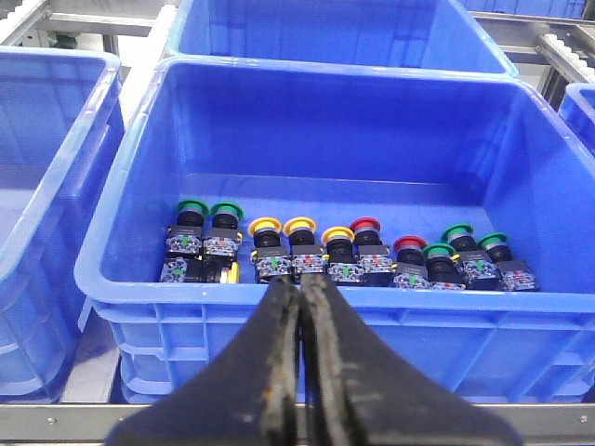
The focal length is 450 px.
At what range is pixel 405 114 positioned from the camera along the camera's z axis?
1.828 ft

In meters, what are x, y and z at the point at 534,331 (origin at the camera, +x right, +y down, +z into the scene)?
(0.169, 0.092, 0.329)

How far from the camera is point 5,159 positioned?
57.4 cm

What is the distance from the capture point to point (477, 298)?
30.2 cm

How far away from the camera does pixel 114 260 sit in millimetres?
326

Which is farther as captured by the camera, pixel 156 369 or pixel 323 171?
pixel 323 171

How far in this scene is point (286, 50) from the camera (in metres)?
0.828

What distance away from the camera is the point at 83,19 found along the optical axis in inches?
42.51

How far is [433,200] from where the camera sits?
61.2cm

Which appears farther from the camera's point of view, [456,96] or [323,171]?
[323,171]

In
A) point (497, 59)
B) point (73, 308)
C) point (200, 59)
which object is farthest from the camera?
point (497, 59)

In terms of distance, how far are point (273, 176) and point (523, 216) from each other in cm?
30.7

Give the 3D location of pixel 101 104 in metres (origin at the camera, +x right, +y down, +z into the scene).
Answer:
(-0.184, -0.092, 0.431)

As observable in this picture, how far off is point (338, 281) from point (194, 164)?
25.3 cm

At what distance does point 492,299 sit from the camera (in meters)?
0.303

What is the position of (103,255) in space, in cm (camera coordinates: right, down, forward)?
(-12.7, 3.5, 30.0)

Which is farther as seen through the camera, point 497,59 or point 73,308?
point 497,59

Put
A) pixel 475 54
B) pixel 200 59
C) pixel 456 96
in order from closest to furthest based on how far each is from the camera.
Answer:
pixel 200 59 → pixel 456 96 → pixel 475 54

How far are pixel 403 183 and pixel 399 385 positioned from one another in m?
0.580

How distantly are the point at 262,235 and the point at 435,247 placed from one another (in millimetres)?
193

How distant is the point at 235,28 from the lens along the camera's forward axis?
2.606 feet

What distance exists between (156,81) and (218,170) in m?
0.164

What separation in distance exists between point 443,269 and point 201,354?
0.276 meters
